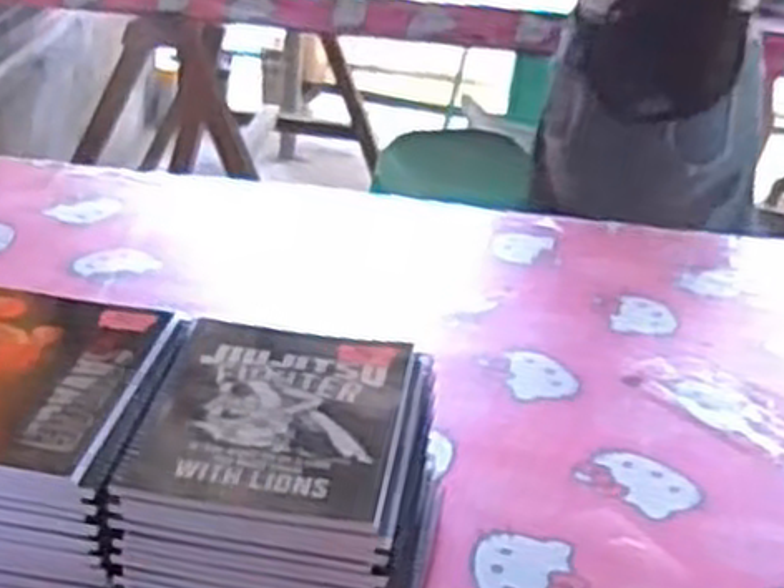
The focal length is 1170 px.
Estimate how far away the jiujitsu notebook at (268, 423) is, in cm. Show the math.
Endpoints: (138, 419), (408, 456)
Real size ≈ 16.6 cm
Apparent size = √((408 − 138)² + (456 − 419)²) = 273 px
Distance from the camera = focal length × real size / apparent size = 1170 × 16.6 / 273 = 71.1 cm
